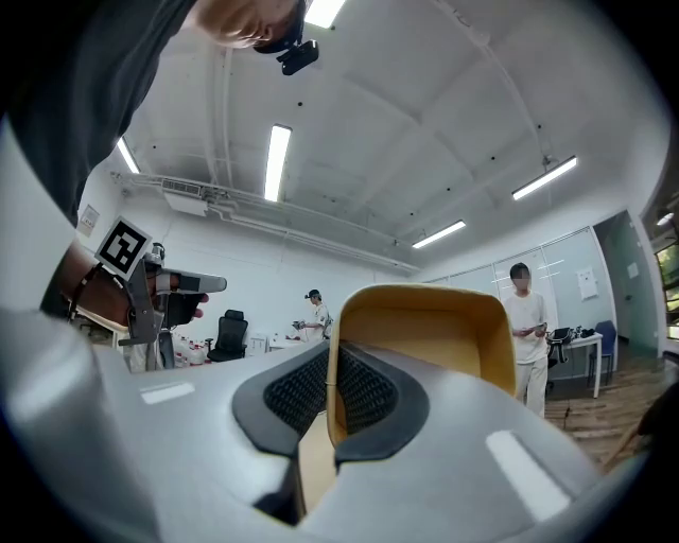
Prompt: Which one is closer up, the spot at pixel [307, 266] or the spot at pixel [394, 128]?
Response: the spot at pixel [394, 128]

Prompt: Order the spot at pixel [470, 216] and the spot at pixel [448, 171] by distance to the camera: which is closest?
Response: the spot at pixel [448, 171]

Prompt: What is the distance between the camera and the spot at pixel [446, 163]?
Response: around 2.36 m

Prompt: Determine whether the spot at pixel [213, 353] or the spot at pixel [295, 157] is closer to the camera.
Response: the spot at pixel [213, 353]

Prompt: Between the spot at pixel [394, 128] and the spot at pixel [448, 171], how far is it?
Response: around 1.38 m

Prompt: How long would a straight line from the spot at pixel [213, 353] to the spot at pixel [295, 157] be?
Response: around 3.72 m

